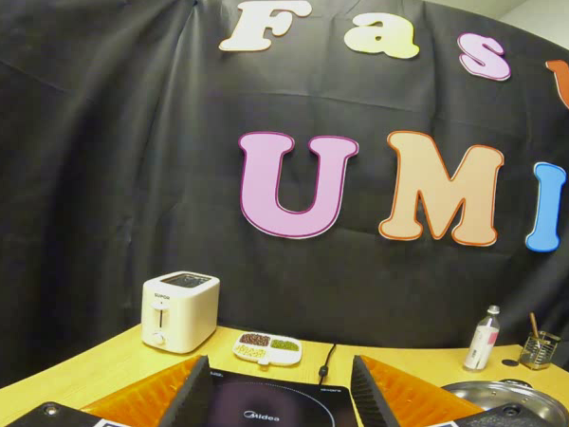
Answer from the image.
Let me check the distance from the spot at pixel column 133, row 91 to the spot at pixel column 258, row 215. Measure in cm. Roughly 56.9 centimeters in a straight line.
Depth of the spot at pixel column 277, row 54 from the viewer in cm? About 79.2 centimeters.
Work out which of the spot at pixel column 136, row 366 and the spot at pixel column 258, row 215 is closer to the camera. The spot at pixel column 136, row 366, I think.
How far is the spot at pixel column 77, row 134 from where the picture was taken in cm? It's roughly 59.8 centimeters from the lens.
The spot at pixel column 133, row 91 further away than the spot at pixel column 491, row 369? Yes.
